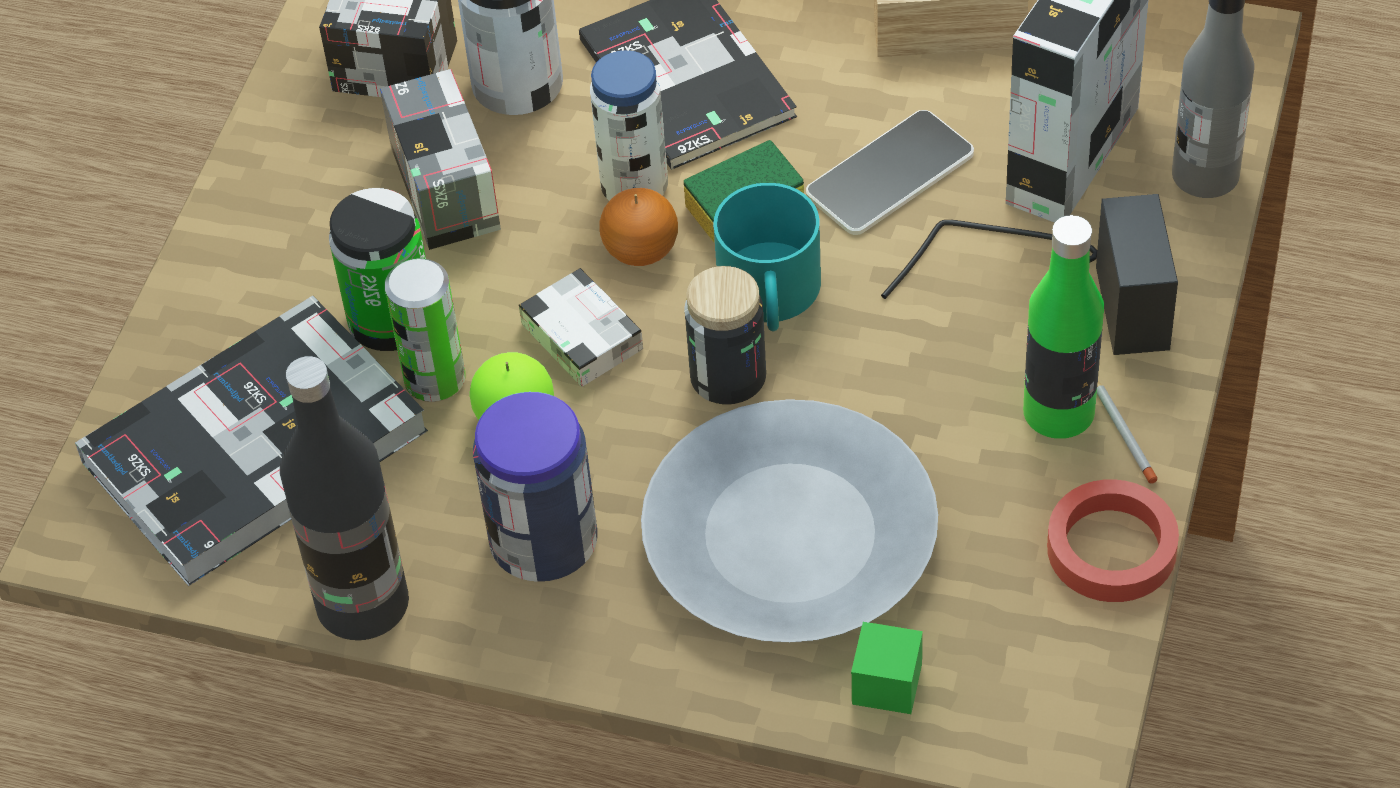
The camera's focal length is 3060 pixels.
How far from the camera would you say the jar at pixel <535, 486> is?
Looks like 2.38 metres.
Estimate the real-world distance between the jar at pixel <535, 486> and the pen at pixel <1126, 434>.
Around 0.51 metres.
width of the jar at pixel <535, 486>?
About 0.09 metres.
